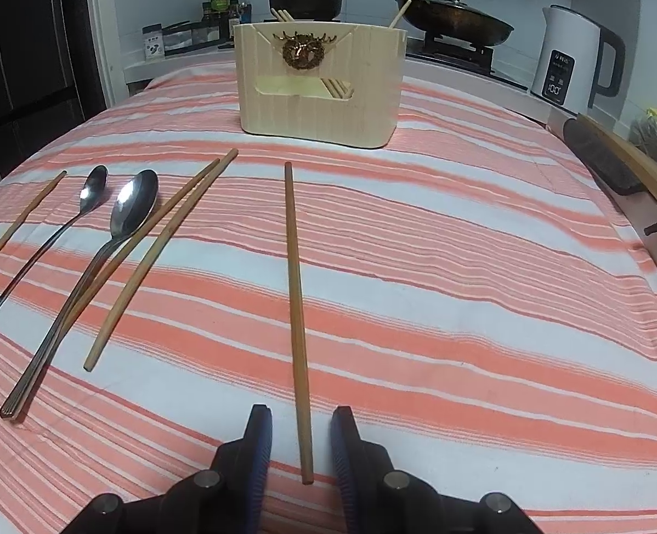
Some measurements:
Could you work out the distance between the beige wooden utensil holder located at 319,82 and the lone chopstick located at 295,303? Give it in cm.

22.5

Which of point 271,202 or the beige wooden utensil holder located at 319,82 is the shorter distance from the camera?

point 271,202

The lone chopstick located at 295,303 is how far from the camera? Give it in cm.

16.4

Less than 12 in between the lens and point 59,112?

no

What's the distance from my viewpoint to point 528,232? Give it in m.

0.232

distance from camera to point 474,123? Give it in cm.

43.8

